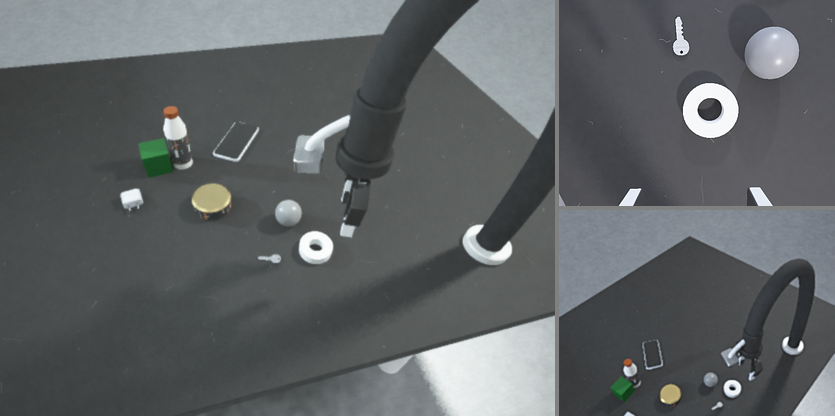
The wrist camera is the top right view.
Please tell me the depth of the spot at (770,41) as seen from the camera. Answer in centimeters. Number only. 19.6
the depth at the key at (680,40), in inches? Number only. 9.6
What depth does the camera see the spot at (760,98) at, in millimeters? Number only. 256
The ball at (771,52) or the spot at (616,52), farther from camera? spot at (616,52)
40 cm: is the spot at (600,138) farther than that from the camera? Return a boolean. false
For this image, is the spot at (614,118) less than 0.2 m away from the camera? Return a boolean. false
